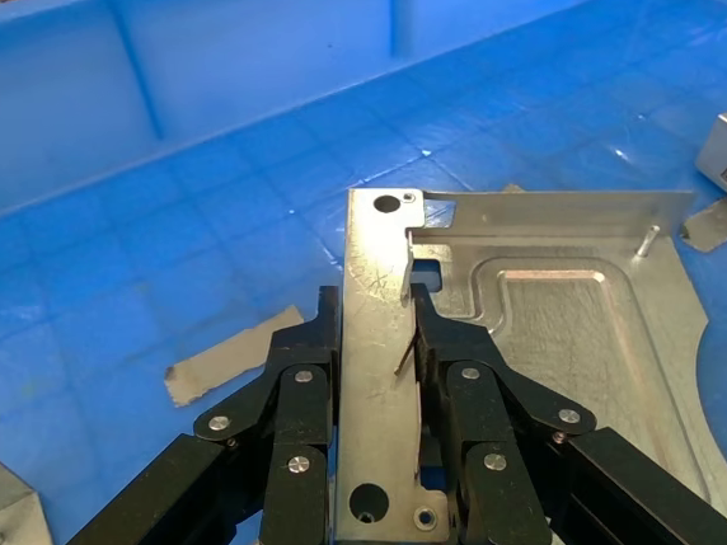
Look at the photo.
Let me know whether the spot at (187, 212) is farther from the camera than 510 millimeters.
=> no
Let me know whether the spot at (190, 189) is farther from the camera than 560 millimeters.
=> no
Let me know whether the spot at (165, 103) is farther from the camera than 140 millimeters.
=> yes
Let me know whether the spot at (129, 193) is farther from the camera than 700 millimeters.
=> no
